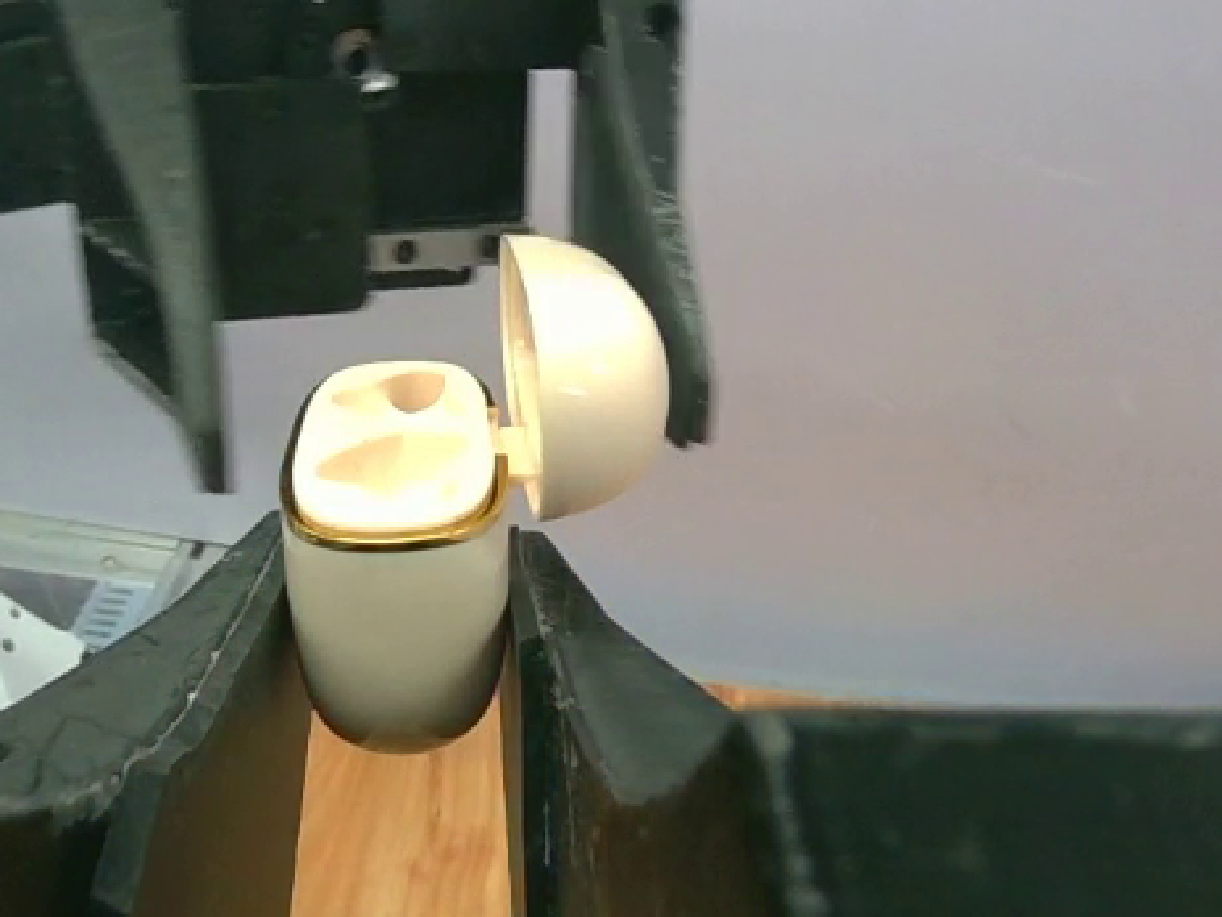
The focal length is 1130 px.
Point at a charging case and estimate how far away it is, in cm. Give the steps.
Pixel: (406, 462)
Edge pixels: (309, 685), (596, 256)
Apparent size = sqrt((596 - 309)^2 + (685 - 256)^2) = 516 px
Actual size: about 5.3 cm
Depth = focal length * actual size / apparent size = 1130 * 5.3 / 516 = 11.6 cm
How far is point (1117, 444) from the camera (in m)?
0.707
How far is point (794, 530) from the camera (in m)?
0.761
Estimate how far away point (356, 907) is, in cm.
58.0
